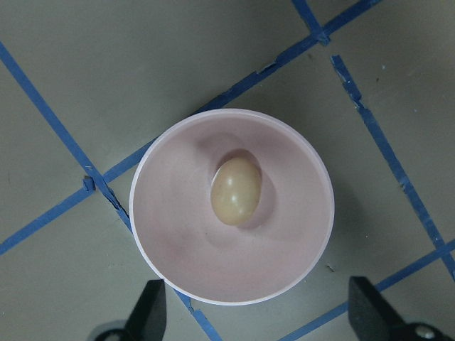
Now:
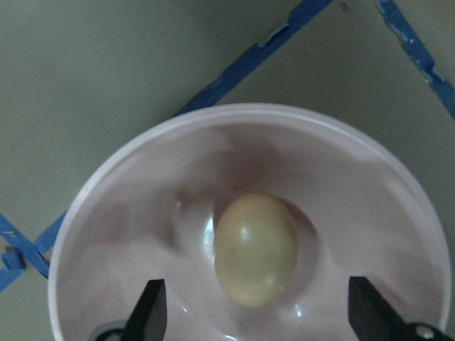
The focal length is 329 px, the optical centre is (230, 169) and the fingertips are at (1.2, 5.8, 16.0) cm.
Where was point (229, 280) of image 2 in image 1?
[217, 207]
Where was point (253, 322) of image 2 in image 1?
[231, 240]
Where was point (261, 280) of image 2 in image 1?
[236, 210]
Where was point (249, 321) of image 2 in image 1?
[229, 239]
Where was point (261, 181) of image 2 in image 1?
[246, 153]
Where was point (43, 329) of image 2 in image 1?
[100, 230]
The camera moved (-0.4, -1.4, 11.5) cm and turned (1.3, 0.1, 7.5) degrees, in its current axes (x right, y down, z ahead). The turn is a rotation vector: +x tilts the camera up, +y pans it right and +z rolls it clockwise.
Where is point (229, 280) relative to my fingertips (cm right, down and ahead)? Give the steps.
Match in image 1: (217, 207)
Lens distortion: small
With the camera's turn undone = (217, 207) rotated by (-1.3, -0.1, -7.5) degrees = (222, 216)
Parallax in y = 216 - 280 = -64 px
Pixels from centre = 216 - 169 = 47 px
Depth = (focal length * move down - pixels from centre * move ahead) / parallax = (329 * (-1.4) - 47 * 11.5) / (-64) = (-460.6 - 540.5) / (-64) = -1001.1 / (-64) = 15.6 cm
Right of the camera = (x - centre x) * depth / focal length = (229 - 230) * 15.6 / 329 = 0.0 cm
Down from the camera = (y - centre y) * depth / focal length = (280 - 169) * 15.6 / 329 = 5.3 cm
From the fingertips = (right, down, depth) - fingertips = (0.0, 5.3, 15.6) - (1.2, 5.8, 16.0) = (-1.2, -0.5, -0.4) cm
Would the fingertips close on that exact spot? yes
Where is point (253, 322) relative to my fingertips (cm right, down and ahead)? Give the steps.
Match in image 1: (231, 240)
Lens distortion: small
With the camera's turn undone = (231, 240) rotated by (-1.3, -0.1, -7.5) degrees = (240, 247)
Parallax in y = 247 - 322 = -75 px
Pixels from centre = 247 - 169 = 78 px
Depth = (focal length * move down - pixels from centre * move ahead) / parallax = (329 * (-1.4) - 78 * 11.5) / (-75) = (-460.6 - 897) / (-75) = -1357.6 / (-75) = 18.1 cm
Right of the camera = (x - centre x) * depth / focal length = (253 - 230) * 18.1 / 329 = 1.3 cm
Down from the camera = (y - centre y) * depth / focal length = (322 - 169) * 18.1 / 329 = 8.4 cm
From the fingertips = (right, down, depth) - fingertips = (1.3, 8.4, 18.1) - (1.2, 5.8, 16.0) = (0.1, 2.6, 2.1) cm
Would the fingertips close on that exact spot? no
